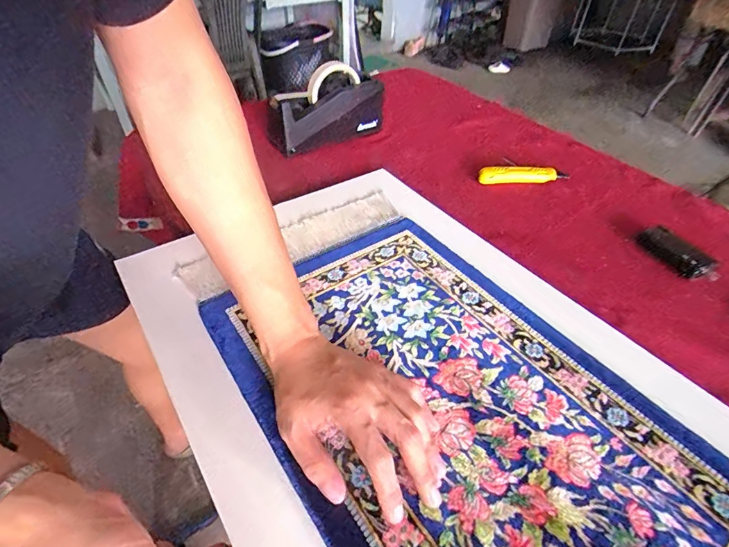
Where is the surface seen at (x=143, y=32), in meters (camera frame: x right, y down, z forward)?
(-0.146, -0.159, 0.271)

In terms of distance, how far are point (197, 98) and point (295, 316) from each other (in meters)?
0.18

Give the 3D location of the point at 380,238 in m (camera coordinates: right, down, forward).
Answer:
(0.021, -0.046, 0.539)

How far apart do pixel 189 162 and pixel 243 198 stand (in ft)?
0.15

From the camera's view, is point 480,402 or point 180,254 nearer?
point 480,402

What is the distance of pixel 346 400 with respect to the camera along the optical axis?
0.30m

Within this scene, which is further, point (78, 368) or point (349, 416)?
point (78, 368)

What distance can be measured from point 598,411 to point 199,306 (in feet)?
1.31

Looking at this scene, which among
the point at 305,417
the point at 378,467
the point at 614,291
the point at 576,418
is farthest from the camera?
the point at 614,291

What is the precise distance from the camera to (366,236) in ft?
1.77

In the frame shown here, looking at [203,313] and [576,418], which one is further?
[203,313]

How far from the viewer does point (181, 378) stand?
0.38 m

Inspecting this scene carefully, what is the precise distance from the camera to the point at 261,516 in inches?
11.80

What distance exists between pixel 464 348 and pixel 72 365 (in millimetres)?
1293

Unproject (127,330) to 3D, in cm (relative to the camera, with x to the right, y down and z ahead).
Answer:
(-40.0, 9.6, 69.3)

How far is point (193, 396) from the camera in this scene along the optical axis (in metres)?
0.37

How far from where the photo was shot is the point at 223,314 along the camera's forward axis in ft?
1.41

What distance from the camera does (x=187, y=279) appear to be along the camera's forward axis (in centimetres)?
47.3

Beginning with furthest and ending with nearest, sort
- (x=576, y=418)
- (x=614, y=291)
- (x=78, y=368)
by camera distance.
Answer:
(x=78, y=368)
(x=614, y=291)
(x=576, y=418)

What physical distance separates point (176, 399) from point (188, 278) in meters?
0.15

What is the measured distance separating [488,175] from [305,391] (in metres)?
0.47

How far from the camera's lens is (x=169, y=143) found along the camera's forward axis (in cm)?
31.2

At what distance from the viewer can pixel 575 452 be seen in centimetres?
33.4
